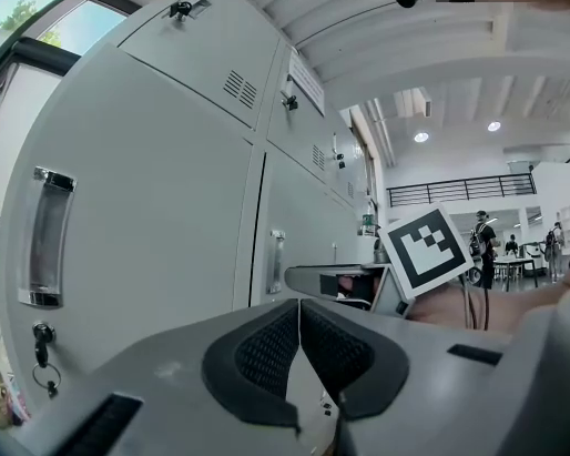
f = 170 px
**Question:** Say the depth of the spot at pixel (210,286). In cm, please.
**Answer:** 20.5

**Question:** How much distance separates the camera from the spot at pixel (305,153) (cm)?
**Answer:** 41.0

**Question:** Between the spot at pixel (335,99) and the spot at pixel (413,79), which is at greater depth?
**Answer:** spot at pixel (335,99)

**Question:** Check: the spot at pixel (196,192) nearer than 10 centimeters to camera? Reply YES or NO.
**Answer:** NO

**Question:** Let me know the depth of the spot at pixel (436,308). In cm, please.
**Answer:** 11.4

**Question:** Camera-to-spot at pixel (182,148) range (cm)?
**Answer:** 17.6

